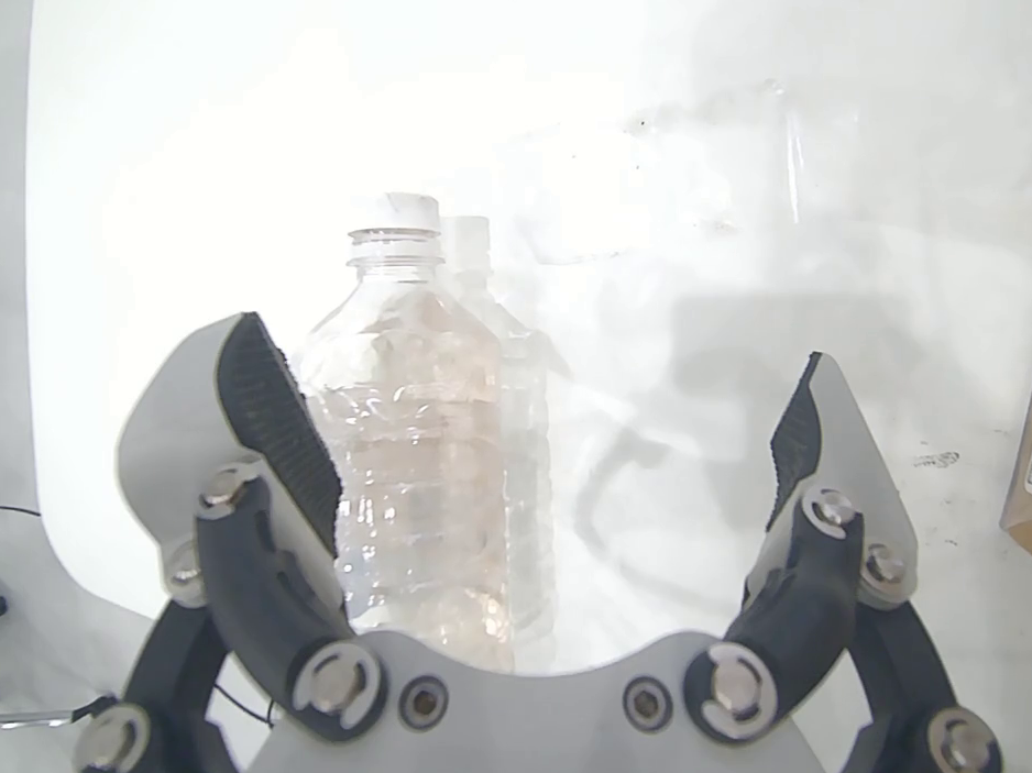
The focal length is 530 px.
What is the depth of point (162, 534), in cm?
7.7
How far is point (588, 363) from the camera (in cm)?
19.2
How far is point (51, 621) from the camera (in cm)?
130.5
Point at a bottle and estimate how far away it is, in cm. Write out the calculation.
Position in the image: (464, 236)
Edge pixels: (480, 218), (553, 627)
Size in the image = √((553 - 480)² + (627 - 218)²) = 415 px
True size ≈ 16.3 cm
Distance from the camera = focal length · true size / size in the image = 530 · 16.3 / 415 = 20.8 cm
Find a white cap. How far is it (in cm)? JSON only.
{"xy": [386, 212], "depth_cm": 16.4}
